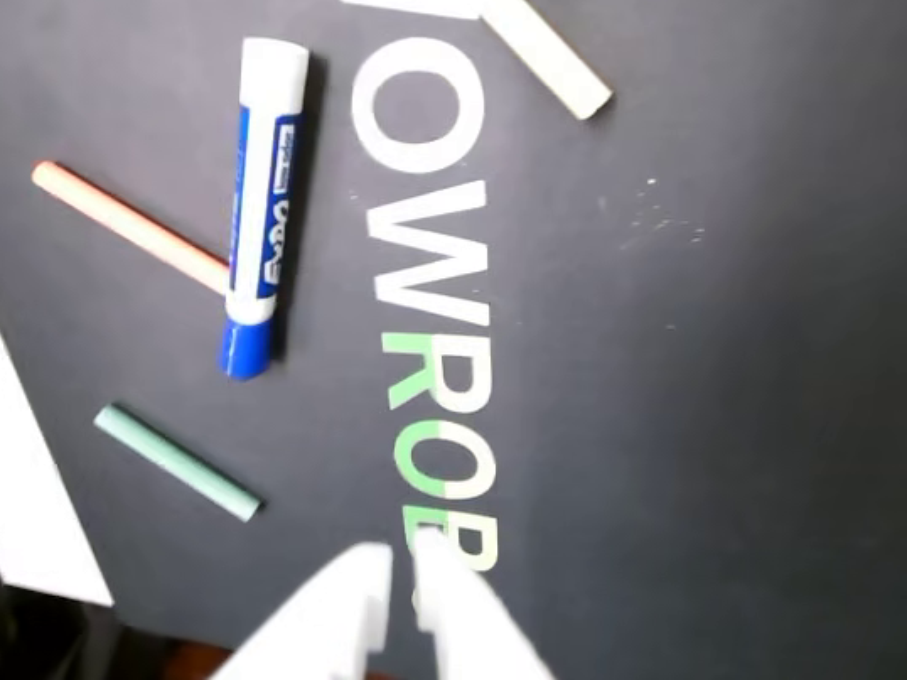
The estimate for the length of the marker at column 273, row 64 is eleven centimetres.
